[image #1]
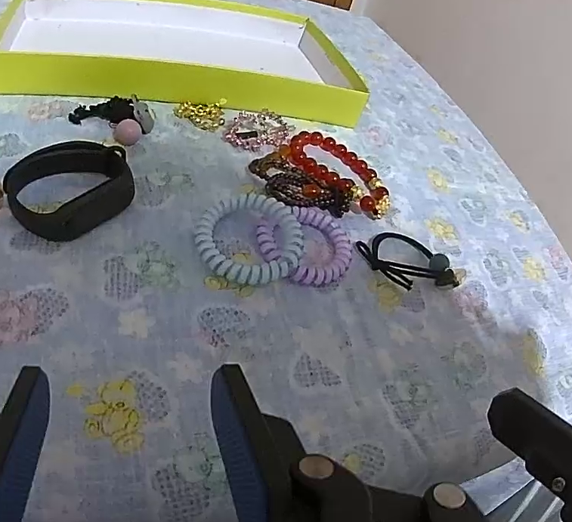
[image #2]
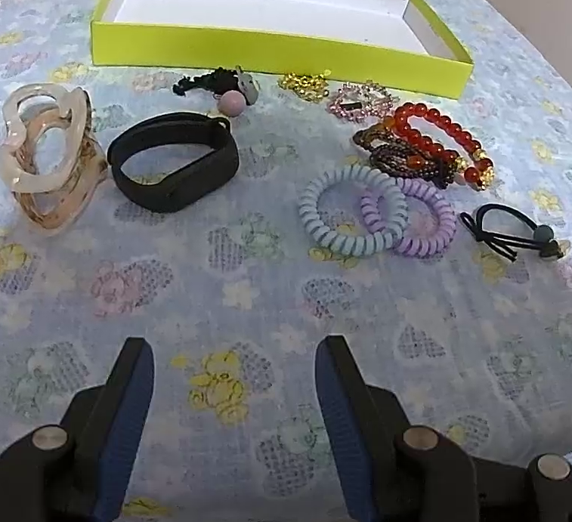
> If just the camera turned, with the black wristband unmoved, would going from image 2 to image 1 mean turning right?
yes
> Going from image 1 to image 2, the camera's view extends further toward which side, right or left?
left
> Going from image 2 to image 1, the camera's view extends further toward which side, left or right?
right
